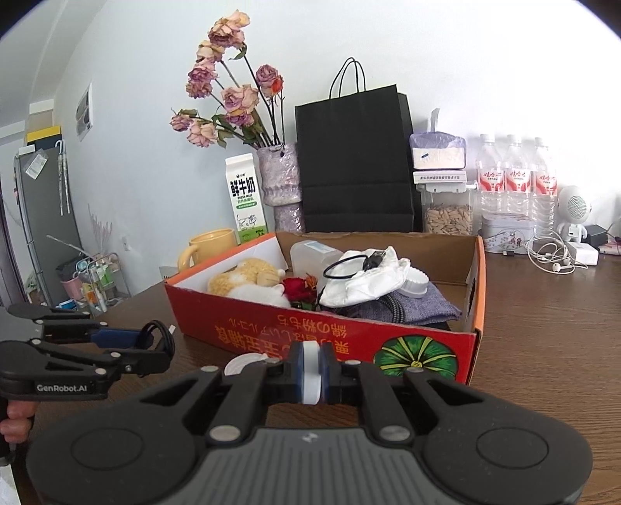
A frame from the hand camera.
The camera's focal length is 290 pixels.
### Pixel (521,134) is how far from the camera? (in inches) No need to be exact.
17 in

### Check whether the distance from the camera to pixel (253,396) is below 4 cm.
nope

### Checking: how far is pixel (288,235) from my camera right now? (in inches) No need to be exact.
19 in

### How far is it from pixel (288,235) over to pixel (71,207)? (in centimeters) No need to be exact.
271 cm

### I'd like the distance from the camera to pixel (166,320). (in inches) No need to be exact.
15 in

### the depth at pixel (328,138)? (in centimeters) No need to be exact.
57 cm

